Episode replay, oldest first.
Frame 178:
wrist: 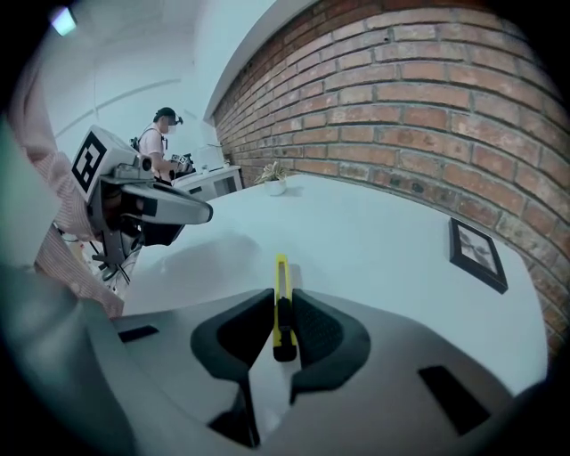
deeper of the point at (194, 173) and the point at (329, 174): the point at (194, 173)
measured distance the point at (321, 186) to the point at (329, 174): 105 mm
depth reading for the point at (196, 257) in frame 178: 185 mm
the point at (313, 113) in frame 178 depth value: 399 mm
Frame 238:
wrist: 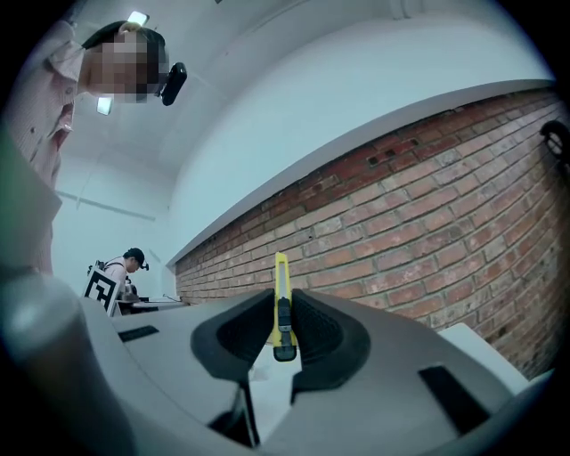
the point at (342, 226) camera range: 457 mm
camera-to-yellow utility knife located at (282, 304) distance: 102 mm
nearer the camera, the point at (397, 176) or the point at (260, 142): the point at (397, 176)
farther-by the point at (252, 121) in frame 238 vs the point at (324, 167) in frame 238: 197 mm
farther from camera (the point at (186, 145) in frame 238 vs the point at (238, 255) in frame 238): the point at (186, 145) in frame 238
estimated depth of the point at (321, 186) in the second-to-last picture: 403 mm
